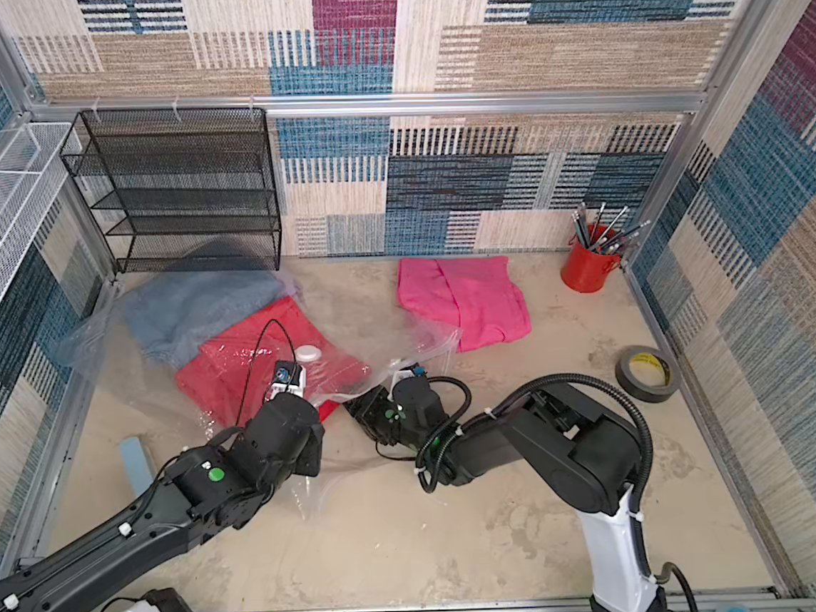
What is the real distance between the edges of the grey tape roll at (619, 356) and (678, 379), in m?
0.108
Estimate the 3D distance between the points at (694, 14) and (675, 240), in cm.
41.7
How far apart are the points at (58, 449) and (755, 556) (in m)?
1.182
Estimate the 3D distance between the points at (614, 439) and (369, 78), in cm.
70.2
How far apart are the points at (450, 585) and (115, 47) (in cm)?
99.6
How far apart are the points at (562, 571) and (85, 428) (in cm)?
83.9
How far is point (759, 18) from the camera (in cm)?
83.9
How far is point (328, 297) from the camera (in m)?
1.120
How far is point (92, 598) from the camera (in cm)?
45.0
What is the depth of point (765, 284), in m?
0.860
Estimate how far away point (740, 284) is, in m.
0.916
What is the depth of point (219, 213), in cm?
116.1
